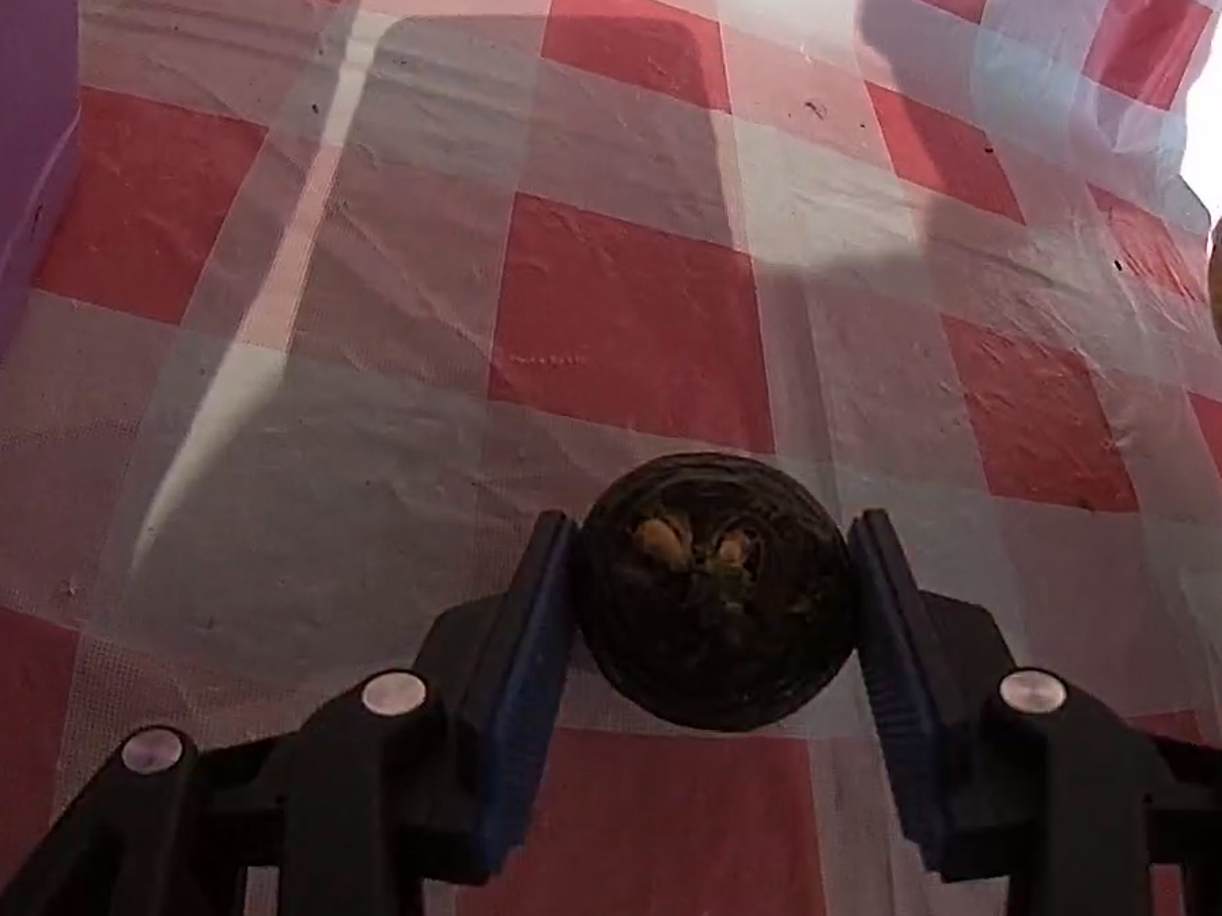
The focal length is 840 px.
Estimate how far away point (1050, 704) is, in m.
0.072
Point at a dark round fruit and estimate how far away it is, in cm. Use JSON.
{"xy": [718, 605], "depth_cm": 10.2}
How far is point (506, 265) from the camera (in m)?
0.164
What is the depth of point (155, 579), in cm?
9.7
